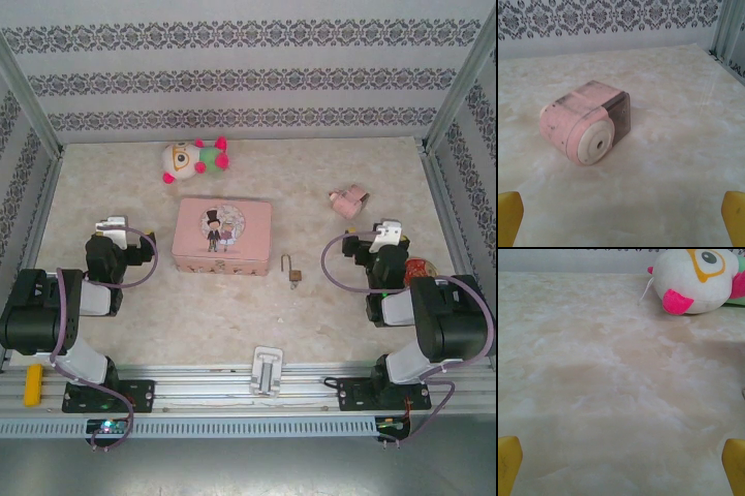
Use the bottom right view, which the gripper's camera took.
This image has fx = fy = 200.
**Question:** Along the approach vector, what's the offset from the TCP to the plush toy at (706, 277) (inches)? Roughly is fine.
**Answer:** About 8 inches.

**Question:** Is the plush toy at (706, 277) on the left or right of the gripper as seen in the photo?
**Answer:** Right.

